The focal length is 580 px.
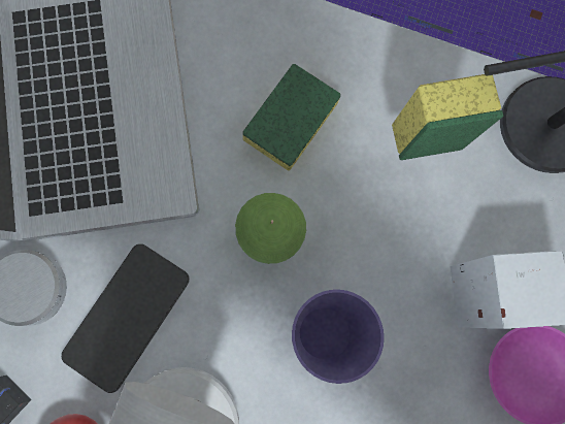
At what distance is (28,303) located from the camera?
2.049ft

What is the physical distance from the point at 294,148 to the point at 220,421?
1.098 ft

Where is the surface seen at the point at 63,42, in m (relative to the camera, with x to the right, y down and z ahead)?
(-0.271, -0.210, 0.706)

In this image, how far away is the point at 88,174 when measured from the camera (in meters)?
0.678

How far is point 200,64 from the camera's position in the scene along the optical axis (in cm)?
72.4

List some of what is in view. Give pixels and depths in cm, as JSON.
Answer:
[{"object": "sponge", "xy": [446, 116], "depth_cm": 49.2}, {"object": "can", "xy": [25, 288], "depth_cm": 62.7}, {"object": "box", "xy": [512, 291], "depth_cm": 56.9}]

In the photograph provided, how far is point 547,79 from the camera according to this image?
2.396ft

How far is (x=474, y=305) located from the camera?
62.8 centimetres

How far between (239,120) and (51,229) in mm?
260

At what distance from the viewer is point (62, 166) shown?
0.678m

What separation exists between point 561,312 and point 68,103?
582mm

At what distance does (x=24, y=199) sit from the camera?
26.31 inches

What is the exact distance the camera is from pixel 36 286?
2.062 feet

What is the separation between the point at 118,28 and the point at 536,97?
20.36 inches

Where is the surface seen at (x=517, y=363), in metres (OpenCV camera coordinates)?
(0.263, 0.171, 0.675)
